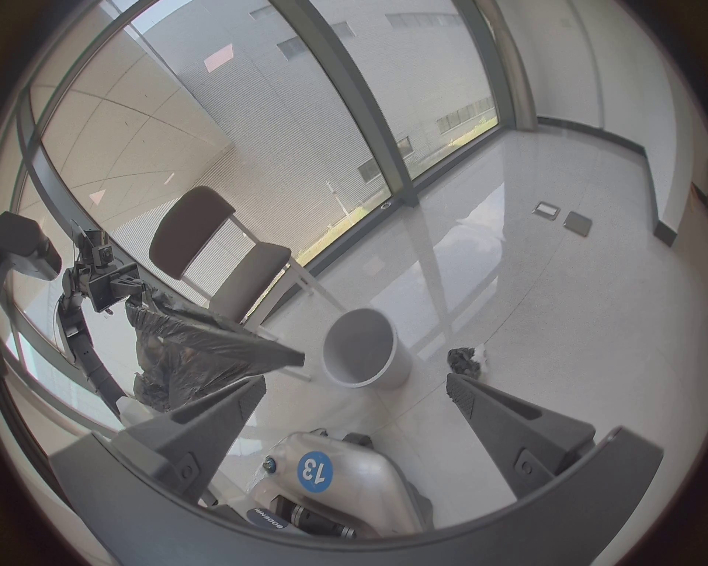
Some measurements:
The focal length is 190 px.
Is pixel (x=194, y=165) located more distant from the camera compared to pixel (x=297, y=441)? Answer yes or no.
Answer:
yes
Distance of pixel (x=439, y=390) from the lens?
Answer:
51 centimeters
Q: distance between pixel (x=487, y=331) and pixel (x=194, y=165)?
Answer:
140 centimeters
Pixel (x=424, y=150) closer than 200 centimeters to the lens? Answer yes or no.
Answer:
yes
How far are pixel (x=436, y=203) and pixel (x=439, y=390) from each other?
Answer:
99 centimeters
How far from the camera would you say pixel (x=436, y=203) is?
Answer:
103 centimeters
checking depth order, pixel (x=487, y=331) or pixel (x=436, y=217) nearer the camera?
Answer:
pixel (x=487, y=331)
